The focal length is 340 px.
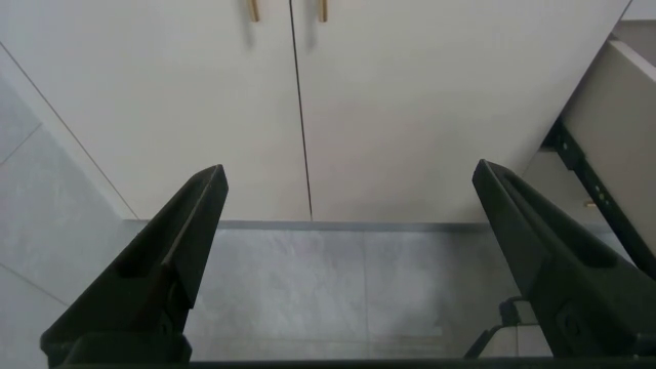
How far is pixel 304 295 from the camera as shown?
0.72 metres

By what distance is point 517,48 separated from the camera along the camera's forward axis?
43.2 cm

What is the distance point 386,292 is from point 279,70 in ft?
1.68

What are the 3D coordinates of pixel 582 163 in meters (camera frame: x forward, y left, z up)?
(0.492, -0.387, 0.038)

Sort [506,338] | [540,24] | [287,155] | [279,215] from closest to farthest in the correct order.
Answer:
1. [540,24]
2. [506,338]
3. [287,155]
4. [279,215]

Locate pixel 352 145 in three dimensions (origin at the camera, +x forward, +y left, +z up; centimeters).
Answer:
(56.1, -4.5, 7.4)

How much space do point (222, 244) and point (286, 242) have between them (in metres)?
0.15

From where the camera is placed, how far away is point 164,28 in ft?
1.37

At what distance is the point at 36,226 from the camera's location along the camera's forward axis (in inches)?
20.71

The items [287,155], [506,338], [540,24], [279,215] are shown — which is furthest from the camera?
[279,215]

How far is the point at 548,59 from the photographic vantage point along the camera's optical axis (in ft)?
1.45

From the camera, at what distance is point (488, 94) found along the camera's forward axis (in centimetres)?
48.5

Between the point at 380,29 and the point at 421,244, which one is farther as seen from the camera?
the point at 421,244

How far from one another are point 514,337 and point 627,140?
0.981ft

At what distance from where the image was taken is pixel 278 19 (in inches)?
16.00

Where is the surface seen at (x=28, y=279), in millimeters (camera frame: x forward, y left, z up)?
(514, 462, -141)

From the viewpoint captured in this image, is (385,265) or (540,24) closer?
(540,24)

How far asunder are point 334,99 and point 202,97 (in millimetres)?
196

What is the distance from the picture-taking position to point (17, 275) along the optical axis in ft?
1.64

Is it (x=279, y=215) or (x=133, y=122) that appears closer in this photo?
(x=133, y=122)

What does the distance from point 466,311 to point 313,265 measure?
1.128ft

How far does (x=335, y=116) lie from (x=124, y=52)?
302 millimetres

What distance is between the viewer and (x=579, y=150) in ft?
1.62
